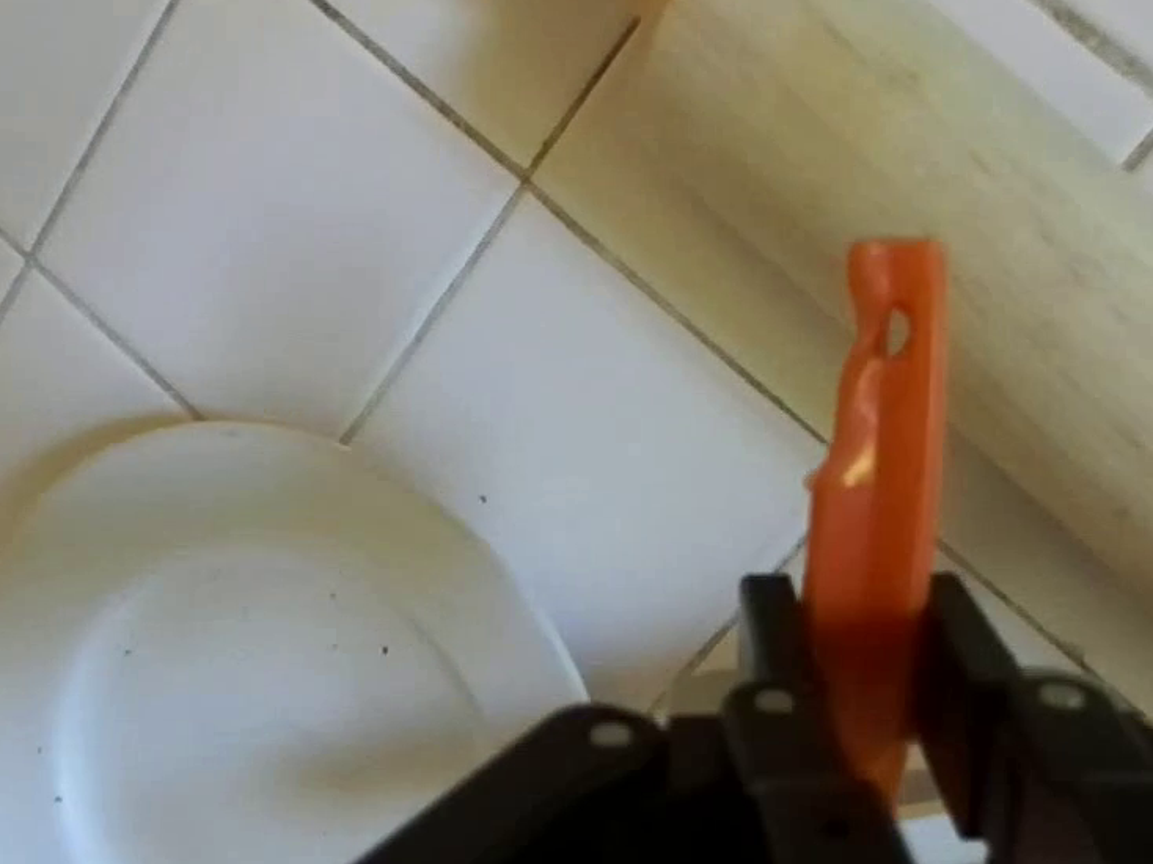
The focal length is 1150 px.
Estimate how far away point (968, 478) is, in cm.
27.1
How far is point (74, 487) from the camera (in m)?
0.320
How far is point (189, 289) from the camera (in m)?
0.325
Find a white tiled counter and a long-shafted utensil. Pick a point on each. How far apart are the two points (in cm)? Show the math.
White tiled counter: at (608, 398), depth ≈ 29.4 cm
Long-shafted utensil: at (883, 428), depth ≈ 15.7 cm
Gap across the image ≈ 4.6 cm
Depth gap = 29.4 - 15.7 = 13.7 cm
Total distance = √(gap across the image² + depth gap²) = √(4.6² + 13.7²) = 14.5 cm
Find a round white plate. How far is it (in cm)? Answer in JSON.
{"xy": [266, 679], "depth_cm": 32.4}
